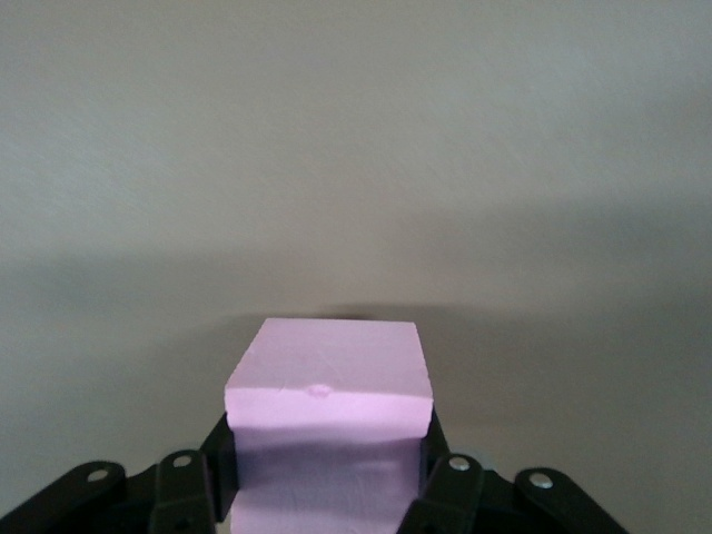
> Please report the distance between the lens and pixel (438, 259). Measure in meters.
0.221 meters.
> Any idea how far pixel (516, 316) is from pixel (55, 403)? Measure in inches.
9.8 inches.
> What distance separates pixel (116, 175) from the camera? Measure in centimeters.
21.0 centimeters.
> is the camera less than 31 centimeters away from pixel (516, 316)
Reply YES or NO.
YES.
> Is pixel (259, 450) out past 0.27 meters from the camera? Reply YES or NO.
NO.
